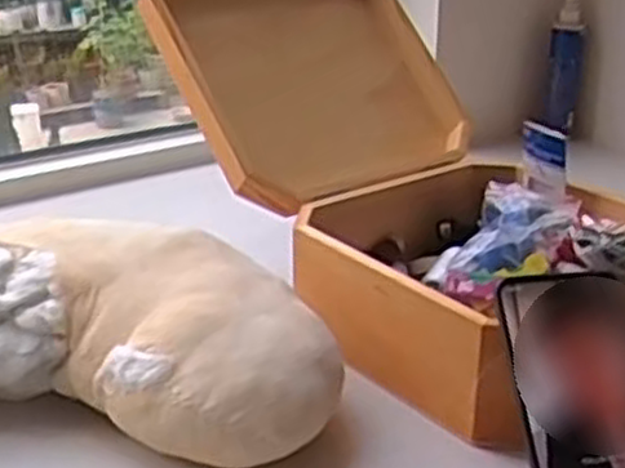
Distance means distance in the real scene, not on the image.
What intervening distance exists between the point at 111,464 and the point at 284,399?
146mm

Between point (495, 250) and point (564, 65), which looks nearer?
point (495, 250)

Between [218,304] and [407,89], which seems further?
[407,89]

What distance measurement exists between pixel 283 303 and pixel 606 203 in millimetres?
294

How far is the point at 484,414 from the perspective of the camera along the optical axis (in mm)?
541

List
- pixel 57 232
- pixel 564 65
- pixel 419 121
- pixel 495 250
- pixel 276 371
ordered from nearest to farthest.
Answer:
pixel 276 371, pixel 57 232, pixel 495 250, pixel 419 121, pixel 564 65

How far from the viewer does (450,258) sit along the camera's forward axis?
28.23 inches

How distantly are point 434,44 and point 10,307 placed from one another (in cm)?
62.8

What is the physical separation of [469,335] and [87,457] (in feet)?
0.824

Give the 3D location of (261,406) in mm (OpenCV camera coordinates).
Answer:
(-27, 93, 500)

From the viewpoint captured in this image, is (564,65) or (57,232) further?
(564,65)

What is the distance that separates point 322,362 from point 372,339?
0.255 ft

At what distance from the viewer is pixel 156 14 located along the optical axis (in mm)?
732

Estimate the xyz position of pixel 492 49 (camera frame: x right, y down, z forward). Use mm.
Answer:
(211, -216, 1082)

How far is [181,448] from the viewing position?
509mm

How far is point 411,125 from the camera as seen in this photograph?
82.3 centimetres

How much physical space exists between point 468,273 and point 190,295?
0.763 ft

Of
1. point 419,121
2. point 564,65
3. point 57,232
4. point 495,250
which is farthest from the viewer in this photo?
point 564,65

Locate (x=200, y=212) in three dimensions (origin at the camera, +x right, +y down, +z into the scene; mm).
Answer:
(-148, -29, 1238)

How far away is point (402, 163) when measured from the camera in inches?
31.54

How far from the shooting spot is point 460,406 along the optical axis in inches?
21.89

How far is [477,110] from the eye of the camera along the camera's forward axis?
1.108 meters

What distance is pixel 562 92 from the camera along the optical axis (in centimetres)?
111.6
